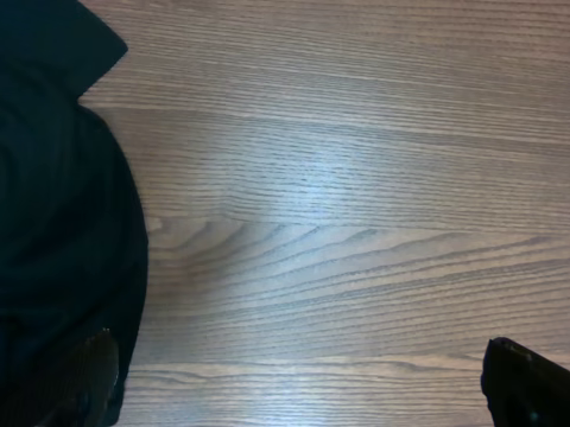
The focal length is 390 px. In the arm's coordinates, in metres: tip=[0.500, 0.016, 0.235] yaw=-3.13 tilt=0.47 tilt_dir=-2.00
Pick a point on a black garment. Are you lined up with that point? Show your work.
Black garment: at (33, 229)
Spot straight below the gripper: (241, 245)
Error right in the image: about -0.156 m
Error up in the image: about 0.016 m
Image right, in the arm's axes = (cos(yaw), sin(yaw)) = (cos(-3.13), sin(-3.13)) = (-1.000, -0.012)
Image up, in the arm's axes = (-sin(yaw), cos(yaw)) = (0.012, -1.000)
Move = error right * image right + error up * image up = -0.156 * (-1.000, -0.012) + 0.016 * (0.012, -1.000) = (0.156, -0.014) m
Target = tip + move = (0.500, 0.016) + (0.156, -0.014) = (0.656, 0.002) m
Distance to move = sqrt(0.156^2 + (-0.014)^2) = 0.157 m
Lined up (within 0.02 m)? 0.157 >= 0.02, so no
